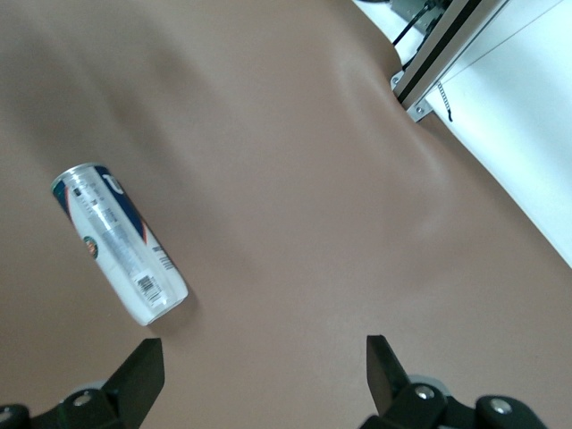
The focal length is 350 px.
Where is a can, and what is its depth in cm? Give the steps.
Location: (134, 261)
Edge pixels: (73, 168), (166, 312)
Span in pixels = √((166 - 73)² + (312 - 168)²) = 171 px
True span ≈ 21.5 cm
Depth = focal length · true span / span in pixels = 350 · 21.5 / 171 = 44.0 cm
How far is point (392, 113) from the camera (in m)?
0.525
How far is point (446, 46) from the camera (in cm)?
38.8
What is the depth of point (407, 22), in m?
0.535
